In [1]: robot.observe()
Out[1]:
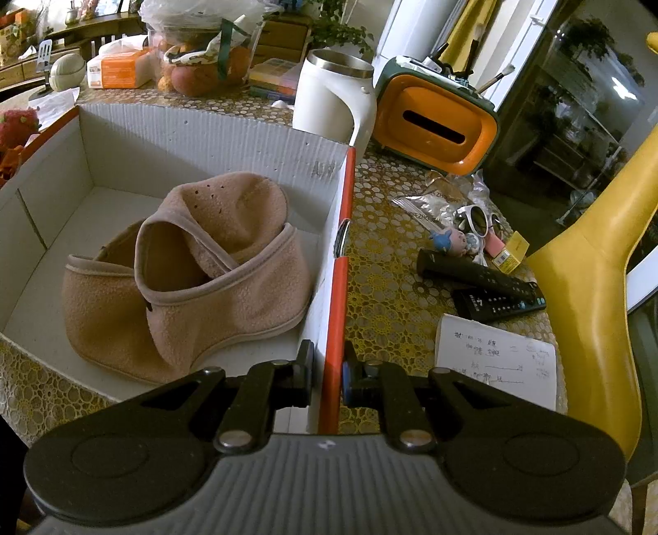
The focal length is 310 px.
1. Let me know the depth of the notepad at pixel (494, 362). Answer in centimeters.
about 26.9cm
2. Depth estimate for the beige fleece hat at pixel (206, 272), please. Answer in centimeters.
about 16.6cm
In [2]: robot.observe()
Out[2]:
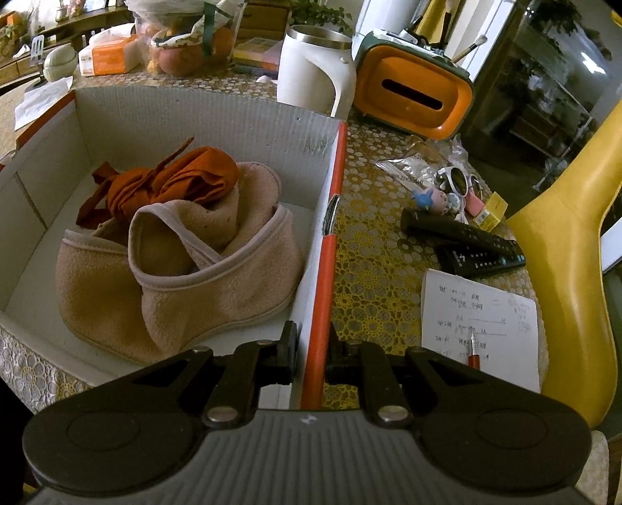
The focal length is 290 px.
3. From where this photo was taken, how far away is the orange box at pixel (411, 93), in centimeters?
about 36.3cm
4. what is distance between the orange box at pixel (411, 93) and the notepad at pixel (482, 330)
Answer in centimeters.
about 34.1cm
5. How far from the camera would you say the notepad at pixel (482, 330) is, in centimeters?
about 25.6cm
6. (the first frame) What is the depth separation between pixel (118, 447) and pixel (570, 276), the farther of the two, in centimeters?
about 52.7cm
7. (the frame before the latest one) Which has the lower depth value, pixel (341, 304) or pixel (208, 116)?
pixel (341, 304)
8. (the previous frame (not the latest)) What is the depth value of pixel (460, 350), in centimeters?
about 26.6cm
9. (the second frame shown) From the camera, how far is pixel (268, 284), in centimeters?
about 19.4cm
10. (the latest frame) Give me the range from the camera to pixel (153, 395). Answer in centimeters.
about 5.7cm
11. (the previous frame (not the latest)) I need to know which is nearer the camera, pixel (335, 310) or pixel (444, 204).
pixel (335, 310)
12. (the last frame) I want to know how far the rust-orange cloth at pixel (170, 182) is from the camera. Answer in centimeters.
about 17.8cm
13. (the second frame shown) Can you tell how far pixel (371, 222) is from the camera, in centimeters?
about 30.5cm
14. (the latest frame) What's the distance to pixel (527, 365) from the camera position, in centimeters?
about 24.5cm
